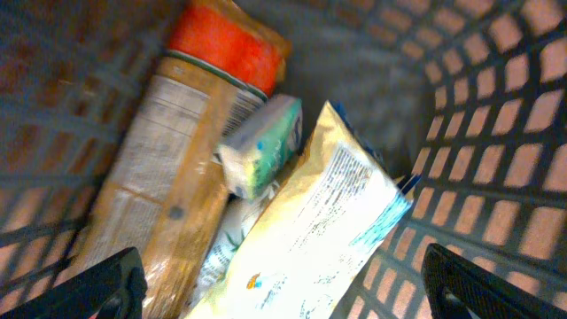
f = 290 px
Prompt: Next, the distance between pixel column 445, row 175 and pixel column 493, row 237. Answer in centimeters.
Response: About 6.4 cm.

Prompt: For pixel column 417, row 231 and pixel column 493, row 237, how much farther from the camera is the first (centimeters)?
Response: About 5.6 cm.

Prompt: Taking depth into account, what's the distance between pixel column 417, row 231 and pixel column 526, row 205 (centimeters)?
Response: About 7.8 cm.

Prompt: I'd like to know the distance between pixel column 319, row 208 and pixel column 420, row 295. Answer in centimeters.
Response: About 8.7 cm.

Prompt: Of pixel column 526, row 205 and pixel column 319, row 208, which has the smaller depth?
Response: Pixel column 526, row 205.

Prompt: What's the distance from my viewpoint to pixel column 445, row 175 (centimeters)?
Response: About 21.4 cm.

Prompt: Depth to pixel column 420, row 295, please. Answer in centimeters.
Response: About 18.7 cm.

